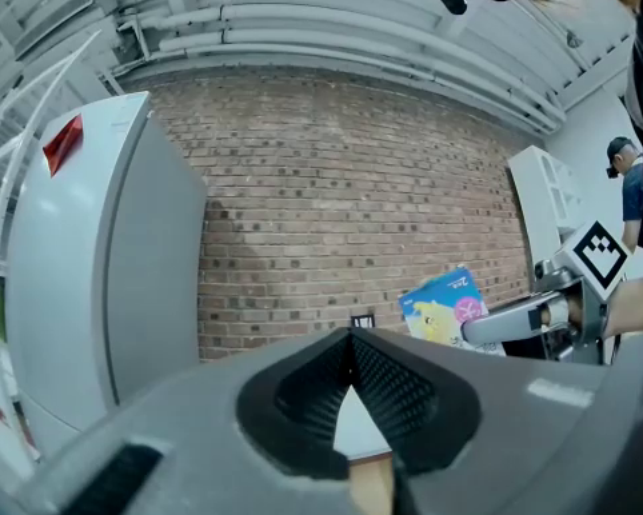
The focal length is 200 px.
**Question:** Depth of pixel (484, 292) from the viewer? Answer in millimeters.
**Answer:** About 1028 mm from the camera.

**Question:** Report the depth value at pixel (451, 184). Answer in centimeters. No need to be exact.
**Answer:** Around 108 cm.

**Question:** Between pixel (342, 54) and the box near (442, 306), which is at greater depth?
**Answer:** Pixel (342, 54), it's more distant.

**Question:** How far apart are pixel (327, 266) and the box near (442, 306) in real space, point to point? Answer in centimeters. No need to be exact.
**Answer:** roughly 76 cm

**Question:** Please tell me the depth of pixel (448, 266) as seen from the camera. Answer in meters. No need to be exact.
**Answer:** Looks like 1.02 m.

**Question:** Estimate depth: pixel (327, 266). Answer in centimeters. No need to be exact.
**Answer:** Somewhere near 95 cm.

